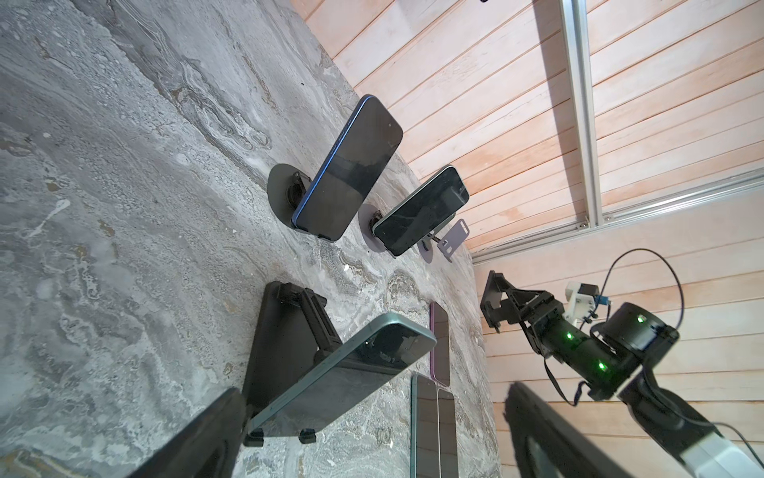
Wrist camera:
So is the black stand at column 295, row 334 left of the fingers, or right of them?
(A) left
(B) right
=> A
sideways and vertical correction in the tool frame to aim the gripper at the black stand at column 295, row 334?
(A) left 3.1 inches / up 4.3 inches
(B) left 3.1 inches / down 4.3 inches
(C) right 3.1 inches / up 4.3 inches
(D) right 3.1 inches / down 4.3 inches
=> B
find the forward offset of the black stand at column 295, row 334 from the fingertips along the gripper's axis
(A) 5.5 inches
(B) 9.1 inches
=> A
